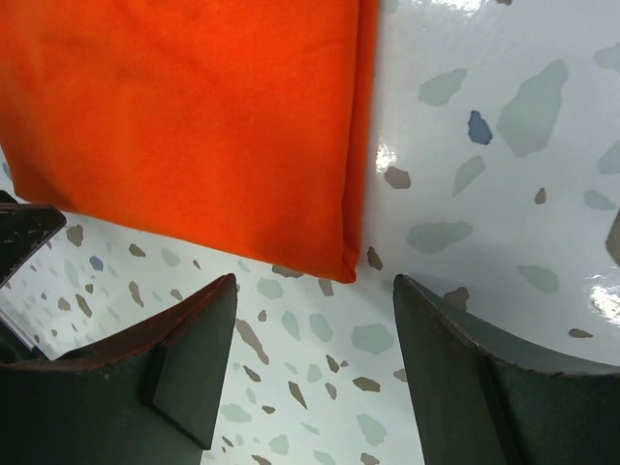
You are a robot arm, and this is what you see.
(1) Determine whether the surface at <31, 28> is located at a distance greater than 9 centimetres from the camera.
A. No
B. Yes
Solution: B.
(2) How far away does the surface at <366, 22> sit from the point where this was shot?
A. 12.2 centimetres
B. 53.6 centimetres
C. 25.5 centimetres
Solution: A.
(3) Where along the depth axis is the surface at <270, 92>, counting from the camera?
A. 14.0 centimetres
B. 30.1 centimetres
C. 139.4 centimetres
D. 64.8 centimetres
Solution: A.
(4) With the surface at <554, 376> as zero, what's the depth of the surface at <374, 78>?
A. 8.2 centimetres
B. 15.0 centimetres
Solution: A.
